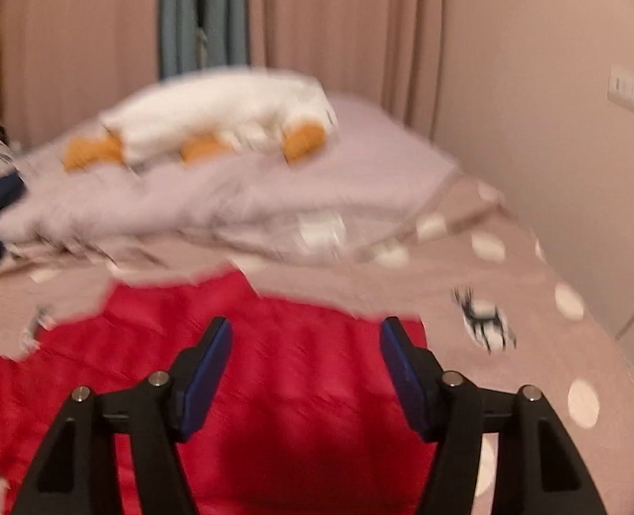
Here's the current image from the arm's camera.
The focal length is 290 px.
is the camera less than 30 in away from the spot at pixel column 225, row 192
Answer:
Yep.
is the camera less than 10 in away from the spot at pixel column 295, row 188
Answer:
Nope.
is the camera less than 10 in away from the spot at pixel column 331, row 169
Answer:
Nope.
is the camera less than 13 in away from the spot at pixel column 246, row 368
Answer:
Yep.
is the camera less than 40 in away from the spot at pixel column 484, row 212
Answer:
Yep.
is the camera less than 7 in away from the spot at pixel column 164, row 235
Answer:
Nope.
